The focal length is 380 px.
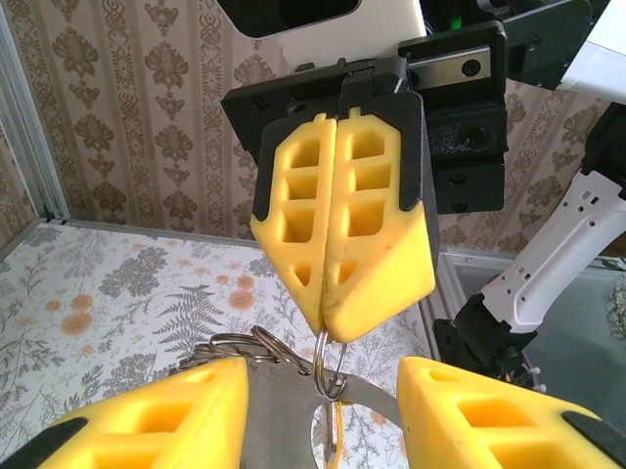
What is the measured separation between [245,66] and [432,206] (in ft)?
1.885

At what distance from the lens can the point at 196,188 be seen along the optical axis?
74.2 cm

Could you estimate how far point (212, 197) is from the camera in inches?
29.77

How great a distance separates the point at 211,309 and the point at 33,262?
31.4 cm

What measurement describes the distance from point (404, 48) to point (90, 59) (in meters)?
0.644

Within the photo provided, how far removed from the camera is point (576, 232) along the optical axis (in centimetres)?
39.6

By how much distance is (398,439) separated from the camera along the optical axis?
0.481 metres

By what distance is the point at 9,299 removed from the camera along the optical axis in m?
0.564

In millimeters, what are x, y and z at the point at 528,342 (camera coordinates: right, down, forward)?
(263, 133, 468)

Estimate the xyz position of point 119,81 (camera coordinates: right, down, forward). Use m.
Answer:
(-0.323, -0.253, 0.620)

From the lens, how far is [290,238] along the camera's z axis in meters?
0.114

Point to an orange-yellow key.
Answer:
(336, 435)

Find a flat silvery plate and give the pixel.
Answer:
(264, 409)

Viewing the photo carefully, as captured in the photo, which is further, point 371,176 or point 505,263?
point 505,263

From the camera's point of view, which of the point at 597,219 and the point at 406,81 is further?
the point at 597,219

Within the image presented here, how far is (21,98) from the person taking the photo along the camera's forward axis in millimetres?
628

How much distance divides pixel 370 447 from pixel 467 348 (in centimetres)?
18.2

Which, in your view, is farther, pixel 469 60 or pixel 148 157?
pixel 148 157

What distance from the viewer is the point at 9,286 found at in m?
0.583
